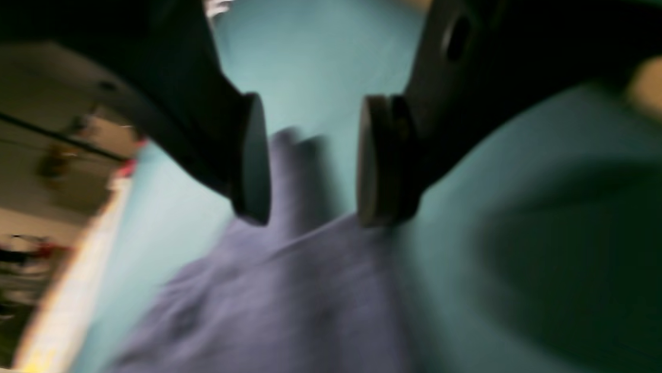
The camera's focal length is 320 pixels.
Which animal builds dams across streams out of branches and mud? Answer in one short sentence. Beavers build dams out of branches and mud.
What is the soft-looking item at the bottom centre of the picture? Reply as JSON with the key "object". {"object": "greyish-purple cloth"}
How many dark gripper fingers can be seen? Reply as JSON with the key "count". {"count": 2}
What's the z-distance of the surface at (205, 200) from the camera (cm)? ~35.5 cm.
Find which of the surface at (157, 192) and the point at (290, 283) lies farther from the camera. The surface at (157, 192).
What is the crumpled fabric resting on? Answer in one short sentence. It is resting on a teal, flat surface.
